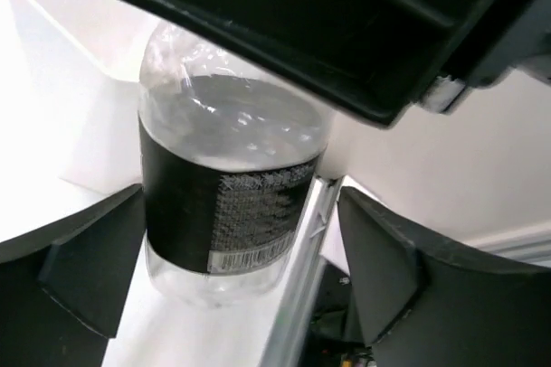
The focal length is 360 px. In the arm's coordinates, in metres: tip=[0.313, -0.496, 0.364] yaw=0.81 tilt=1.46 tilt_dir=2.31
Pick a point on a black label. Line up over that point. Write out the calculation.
Black label: at (230, 195)
Spot straight below the gripper: (241, 193)
Offset right in the image ~ -0.022 m
Offset up in the image ~ -0.019 m
Image right, in the arm's axes = (cos(yaw), sin(yaw)) = (cos(0.81), sin(0.81)) = (0.689, 0.724)
Image up, in the arm's axes = (-sin(yaw), cos(yaw)) = (-0.724, 0.689)
Move = offset right * image right + offset up * image up = -0.022 * (0.689, 0.724) + (-0.019) * (-0.724, 0.689) = (-0.001, -0.029) m
New position = tip + move = (0.313, -0.496) + (-0.001, -0.029) = (0.312, -0.525) m
Length of the move = sqrt((-0.001)**2 + (-0.029)**2) = 0.029 m
Lined up before moving (within 0.02 m)? 0.029 >= 0.02, so no
